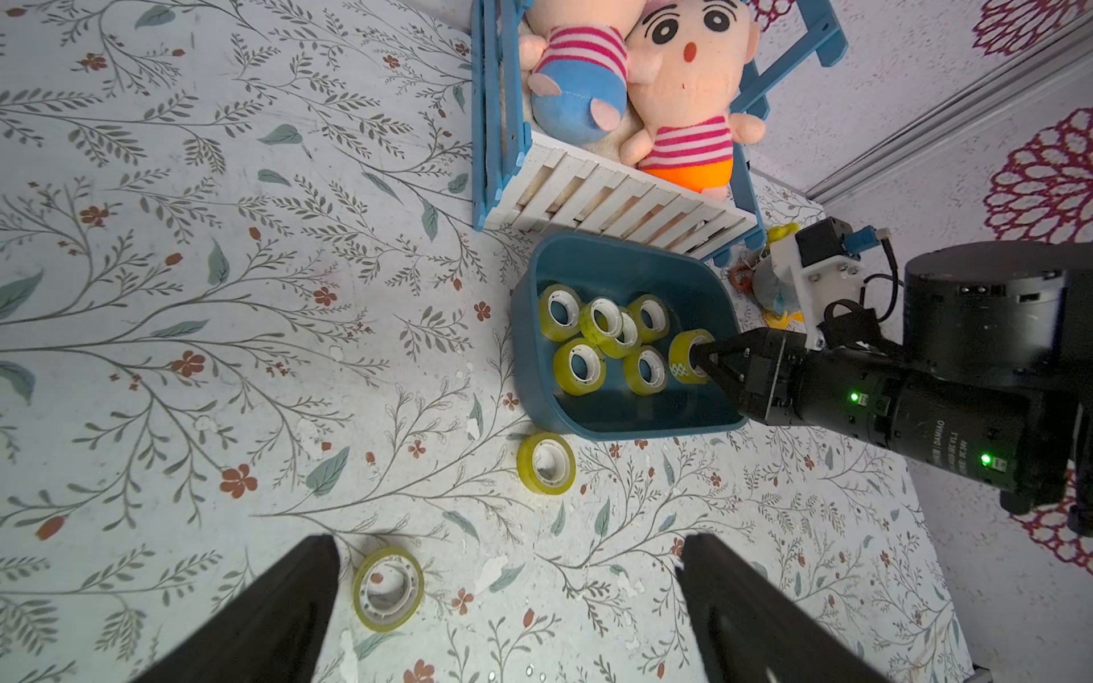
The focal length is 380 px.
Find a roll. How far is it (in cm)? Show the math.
Position in the image: (389, 588)
Opposite edges: (353, 589), (422, 589)
Size in the image = 422 − 353 = 69 px
Actual size ≈ 4.2 cm
Depth = focal length × actual size ÷ size in the image = 380 × 4.2 ÷ 69 = 23.1 cm
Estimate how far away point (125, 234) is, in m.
0.243
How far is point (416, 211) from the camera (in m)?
0.345
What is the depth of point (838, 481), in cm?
52.2
